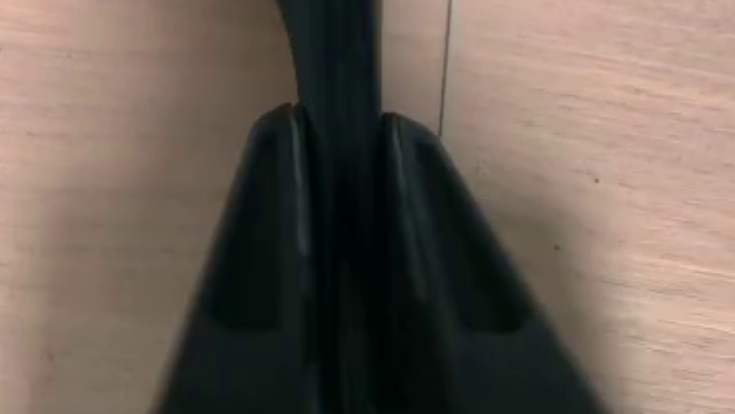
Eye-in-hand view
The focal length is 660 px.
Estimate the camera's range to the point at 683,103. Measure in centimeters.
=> About 17.7 centimeters
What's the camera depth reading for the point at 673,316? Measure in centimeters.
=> About 15.9 centimeters
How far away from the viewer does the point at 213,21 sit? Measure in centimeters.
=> About 16.2 centimeters
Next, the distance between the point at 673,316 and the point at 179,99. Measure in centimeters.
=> About 12.4 centimeters
